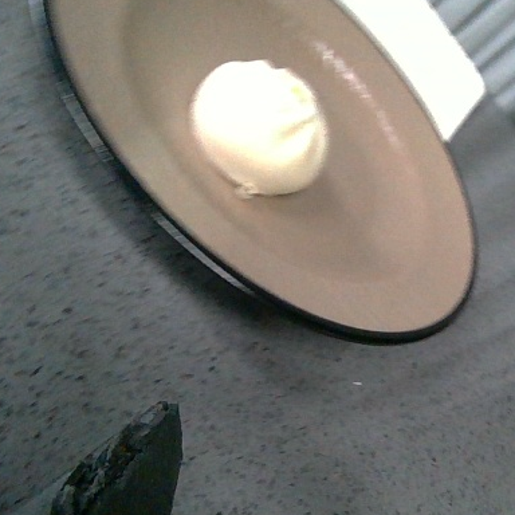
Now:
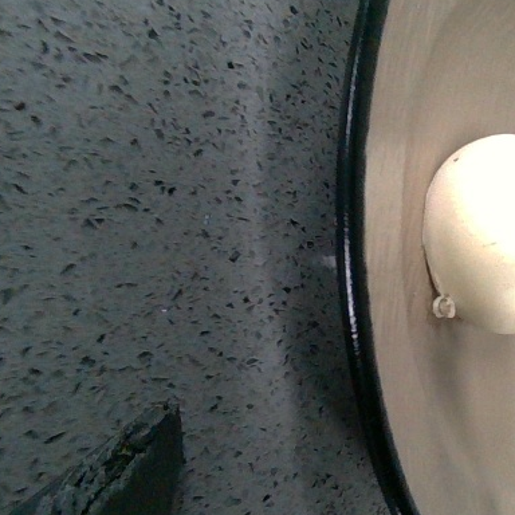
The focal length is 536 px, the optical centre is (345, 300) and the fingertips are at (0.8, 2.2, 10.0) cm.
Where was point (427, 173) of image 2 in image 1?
[184, 124]
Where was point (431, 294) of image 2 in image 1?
[232, 188]
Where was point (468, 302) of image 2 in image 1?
[260, 177]
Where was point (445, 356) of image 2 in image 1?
[280, 225]
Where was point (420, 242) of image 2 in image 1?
[204, 163]
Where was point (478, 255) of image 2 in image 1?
[241, 144]
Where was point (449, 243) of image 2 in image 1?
[223, 150]
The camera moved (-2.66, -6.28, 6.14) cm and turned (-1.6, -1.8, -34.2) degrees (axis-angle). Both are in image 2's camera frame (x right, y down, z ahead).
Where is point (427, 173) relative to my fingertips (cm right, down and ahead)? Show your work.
Match in image 1: (184, 124)
Lens distortion: small
With the camera's turn undone = (184, 124) rotated by (1.6, 1.8, 34.2) degrees = (331, 53)
Disparity in y = 53 - 173 = -120 px
Pixels from centre = 53 - 300 = -247 px
Depth = (focal length * move down - pixels from centre * move ahead) / disparity = (536 * (-6.28) - (-247) * 6.14) / (-120) = (-3366.08 - (-1516.58)) / (-120) = -1849.5 / (-120) = 15.4 cm
Right of the camera = (x - centre x) * depth / focal length = (427 - 345) * 15.4 / 536 = 2.4 cm
Down from the camera = (y - centre y) * depth / focal length = (173 - 300) * 15.4 / 536 = -3.6 cm
From the fingertips = (right, down, depth) - fingertips = (2.4, -3.6, 15.4) - (0.8, 2.2, 10.0) = (1.6, -5.8, 5.4) cm
Between the fingers? no
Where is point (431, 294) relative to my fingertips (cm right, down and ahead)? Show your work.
Match in image 1: (232, 188)
Lens distortion: small
With the camera's turn undone = (232, 188) rotated by (1.6, 1.8, 34.2) degrees = (335, 134)
Disparity in y = 134 - 294 = -160 px
Pixels from centre = 134 - 300 = -166 px
Depth = (focal length * move down - pixels from centre * move ahead) / disparity = (536 * (-6.28) - (-166) * 6.14) / (-160) = (-3366.08 - (-1019.24)) / (-160) = -2346.84 / (-160) = 14.7 cm
Right of the camera = (x - centre x) * depth / focal length = (431 - 345) * 14.7 / 536 = 2.4 cm
Down from the camera = (y - centre y) * depth / focal length = (294 - 300) * 14.7 / 536 = -0.2 cm
From the fingertips = (right, down, depth) - fingertips = (2.4, -0.2, 14.7) - (0.8, 2.2, 10.0) = (1.6, -2.4, 4.7) cm
Between the fingers? no
